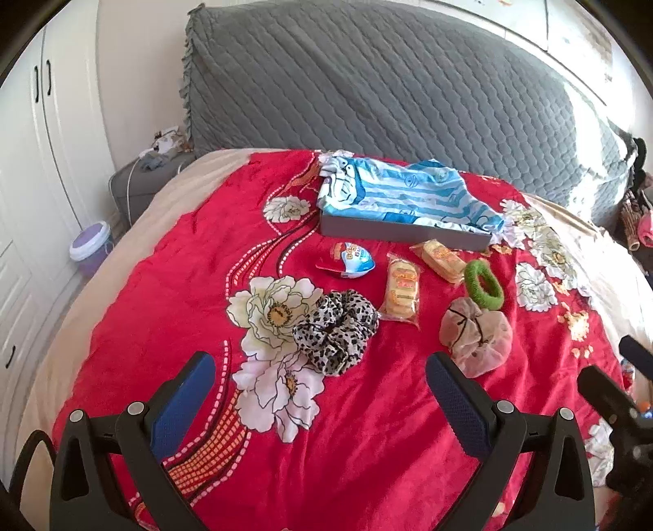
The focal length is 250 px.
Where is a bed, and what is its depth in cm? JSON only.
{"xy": [163, 286], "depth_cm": 29.7}
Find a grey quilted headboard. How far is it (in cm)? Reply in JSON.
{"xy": [388, 90], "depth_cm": 58.5}
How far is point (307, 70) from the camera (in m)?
0.564
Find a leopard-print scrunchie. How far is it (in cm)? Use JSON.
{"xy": [336, 333], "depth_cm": 25.6}
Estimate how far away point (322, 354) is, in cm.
23.7
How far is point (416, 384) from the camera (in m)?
0.232
